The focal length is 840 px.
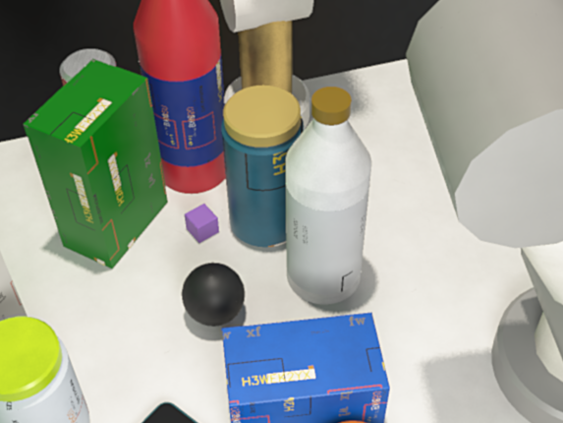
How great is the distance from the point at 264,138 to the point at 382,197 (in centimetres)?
20.0

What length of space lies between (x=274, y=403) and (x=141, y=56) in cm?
33.2

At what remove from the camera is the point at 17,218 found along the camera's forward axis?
84.8cm

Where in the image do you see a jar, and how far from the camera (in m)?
(258, 161), 0.725 m

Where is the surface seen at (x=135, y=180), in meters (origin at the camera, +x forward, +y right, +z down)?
(0.782, -0.137, -0.029)

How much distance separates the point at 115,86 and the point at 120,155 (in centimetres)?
6.1

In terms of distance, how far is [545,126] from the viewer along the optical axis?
416 millimetres

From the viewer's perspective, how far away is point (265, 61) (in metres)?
0.849

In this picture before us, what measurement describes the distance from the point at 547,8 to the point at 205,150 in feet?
1.408

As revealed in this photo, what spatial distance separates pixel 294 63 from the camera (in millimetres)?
2301

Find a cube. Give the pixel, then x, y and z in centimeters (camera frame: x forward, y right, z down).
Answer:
[201,222], at (81.1, -7.7, 1.1)

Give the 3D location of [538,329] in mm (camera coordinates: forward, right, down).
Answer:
(698, 211, 96)

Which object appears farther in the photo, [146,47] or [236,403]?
[146,47]

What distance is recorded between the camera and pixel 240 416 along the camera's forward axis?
0.638m

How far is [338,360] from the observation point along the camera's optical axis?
649 mm

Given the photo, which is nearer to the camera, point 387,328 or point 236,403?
point 236,403

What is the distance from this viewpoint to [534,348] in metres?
0.703

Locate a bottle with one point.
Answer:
[326,202]

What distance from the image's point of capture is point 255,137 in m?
0.708
